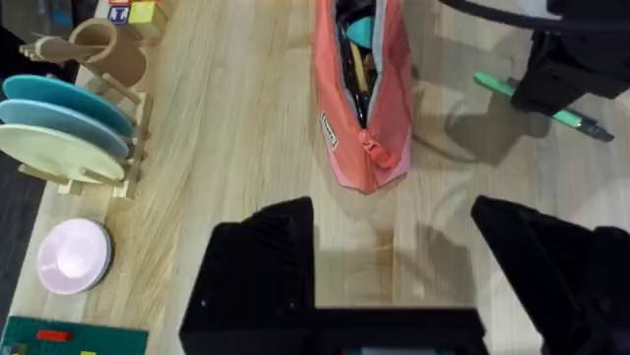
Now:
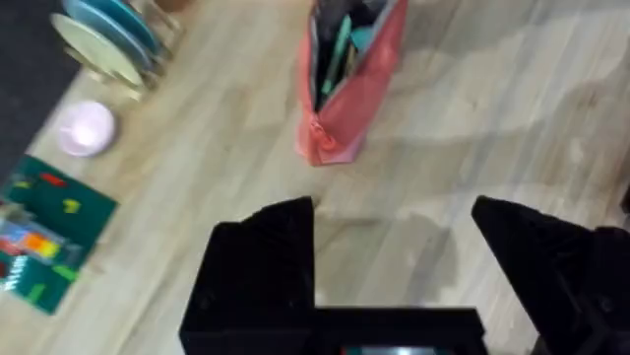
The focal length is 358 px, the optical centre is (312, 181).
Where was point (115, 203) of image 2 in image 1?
[142, 333]
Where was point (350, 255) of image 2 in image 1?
[457, 281]
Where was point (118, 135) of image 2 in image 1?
[114, 249]
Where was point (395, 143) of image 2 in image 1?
[445, 132]
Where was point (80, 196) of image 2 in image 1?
[94, 343]
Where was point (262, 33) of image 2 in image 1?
[242, 70]
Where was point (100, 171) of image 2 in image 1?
[109, 300]
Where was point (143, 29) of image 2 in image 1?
[109, 109]
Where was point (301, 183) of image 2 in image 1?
[360, 219]
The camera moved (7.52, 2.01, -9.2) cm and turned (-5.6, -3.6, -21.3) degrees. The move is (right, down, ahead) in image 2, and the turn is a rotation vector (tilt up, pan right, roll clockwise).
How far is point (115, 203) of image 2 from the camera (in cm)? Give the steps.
Match in image 1: (142, 333)
Lens distortion: small
Corrected for the turn = (142, 333) rotated by (5.6, 3.6, 21.3) degrees = (138, 227)
Disparity in y = 227 − 203 = 24 px
Pixels from centre = 227 − 181 = 46 px
Depth = (focal length × move down − pixels from centre × move ahead) ÷ disparity = (358 × 2.01 − 46 × (-9.2)) ÷ 24 = (719.58 − (-423.2)) ÷ 24 = 1142.78 ÷ 24 = 47.6 cm
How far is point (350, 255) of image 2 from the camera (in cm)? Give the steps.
Match in image 1: (457, 281)
Lens distortion: small
Corrected for the turn = (457, 281) rotated by (5.6, 3.6, 21.3) degrees = (439, 296)
Disparity in x = 439 − 350 = 89 px
Pixels from centre = 439 − 312 = 127 px
Depth = (focal length × move right − pixels from centre × move ahead) ÷ disparity = (358 × 7.52 − 127 × (-9.2)) ÷ 89 = (2692.16 − (-1168.4)) ÷ 89 = 3860.56 ÷ 89 = 43.4 cm
